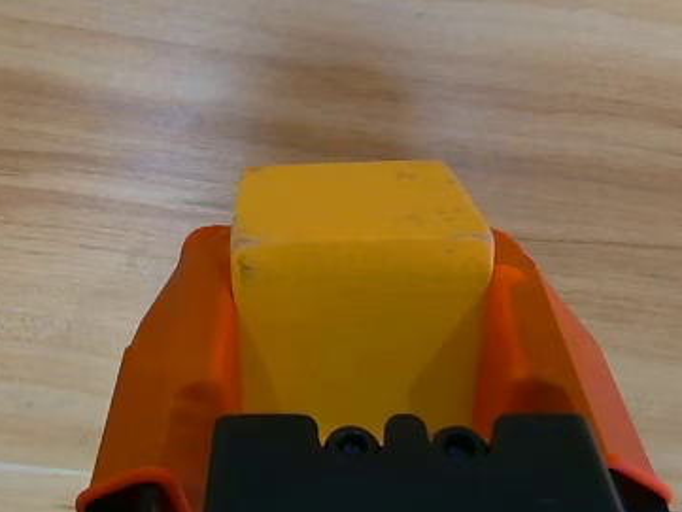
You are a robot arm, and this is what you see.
Question: How far into the scene is the yellow cube seen at (363, 276), counting from the camera? A rough figure will do.
Answer: About 119 mm

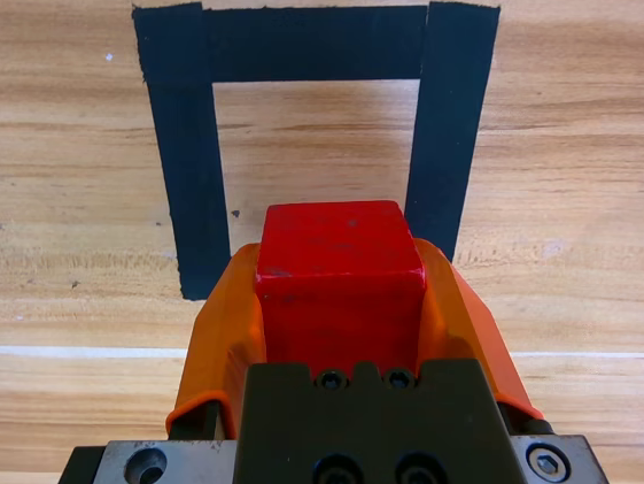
Question: How far into the scene is point (59, 269), counting from the camera? A rough figure will do.
Answer: About 169 mm

